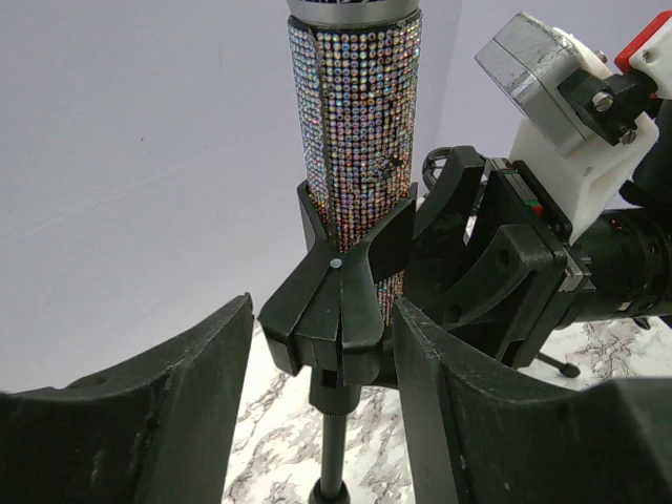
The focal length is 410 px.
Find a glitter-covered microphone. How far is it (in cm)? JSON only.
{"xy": [355, 49], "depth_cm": 10.9}
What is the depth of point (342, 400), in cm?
15.8
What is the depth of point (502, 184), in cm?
17.9
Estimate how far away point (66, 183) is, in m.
0.295
